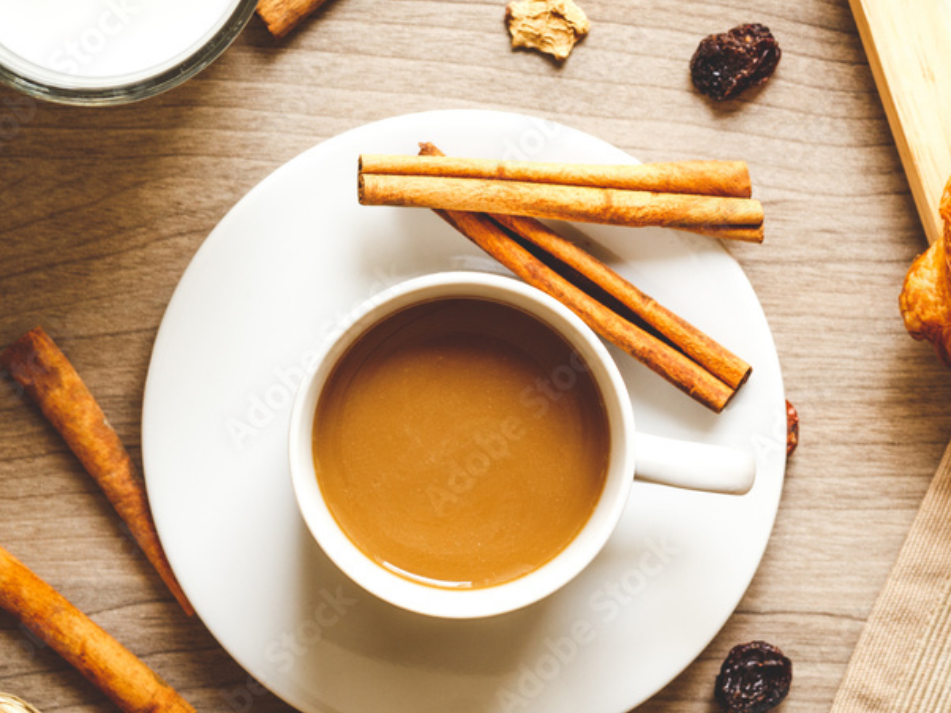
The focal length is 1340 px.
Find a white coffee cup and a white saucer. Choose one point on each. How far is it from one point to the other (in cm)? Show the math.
White coffee cup: pixel (615, 489), depth ≈ 28.3 cm
White saucer: pixel (266, 533), depth ≈ 30.9 cm
Difference across the image ≈ 8.2 cm
Depth difference = 30.9 − 28.3 = 2.6 cm
Distance = √(difference across the image² + depth difference²) = √(8.2² + 2.6²) = 8.6 cm
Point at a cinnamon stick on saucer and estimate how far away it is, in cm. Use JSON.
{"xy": [572, 192], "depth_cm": 31.3}
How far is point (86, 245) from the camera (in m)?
0.34
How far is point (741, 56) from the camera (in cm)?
33.5
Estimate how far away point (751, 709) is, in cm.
33.6
